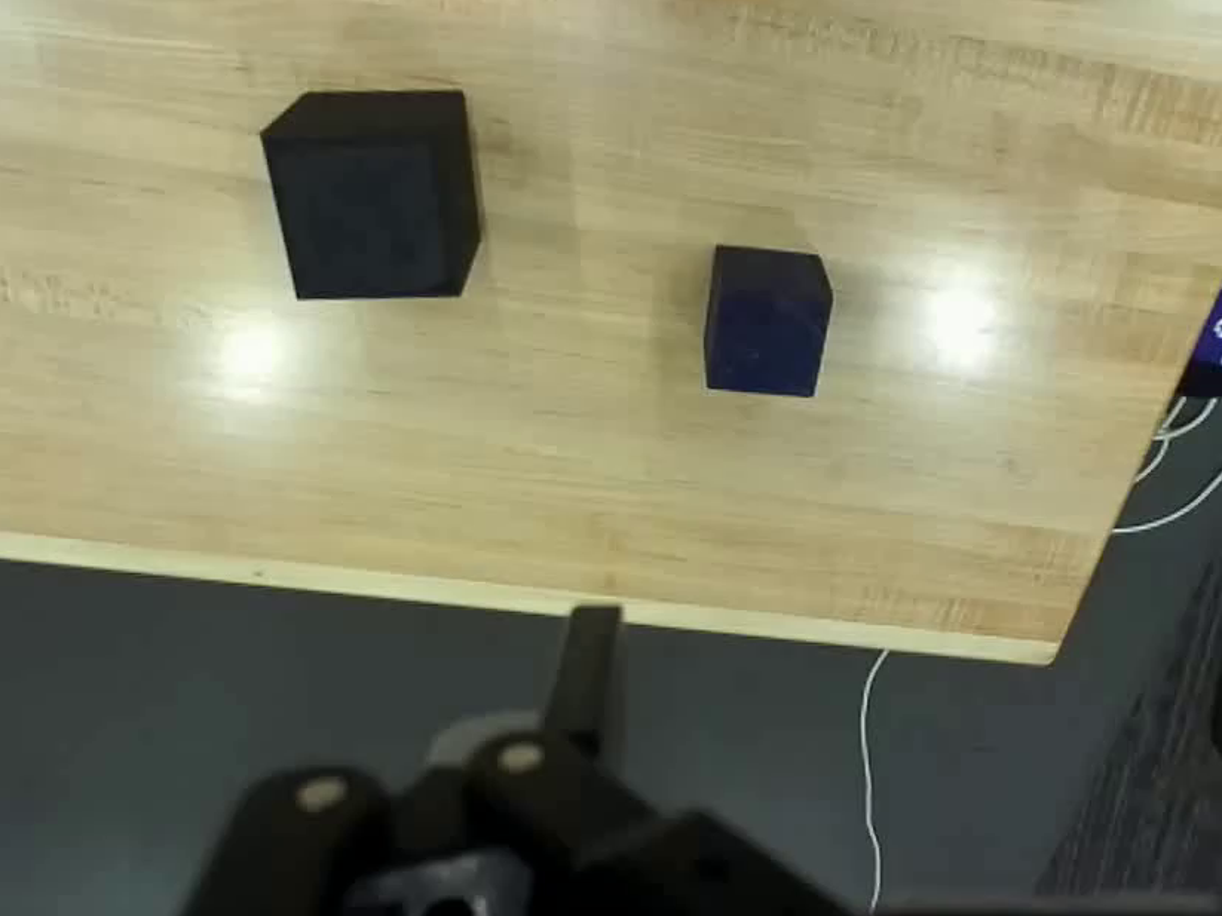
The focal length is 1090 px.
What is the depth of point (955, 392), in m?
0.552
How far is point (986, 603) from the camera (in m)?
0.624
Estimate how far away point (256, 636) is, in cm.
178.1
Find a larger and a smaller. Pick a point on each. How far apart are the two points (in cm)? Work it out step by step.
Larger: at (379, 201), depth ≈ 41.7 cm
Smaller: at (769, 322), depth ≈ 46.6 cm
Offset in the image plane ≈ 15.6 cm
Depth offset = 46.6 − 41.7 = 4.9 cm
Distance = √(offset in the image plane² + depth offset²) = √(15.6² + 4.9²) = 16.4 cm
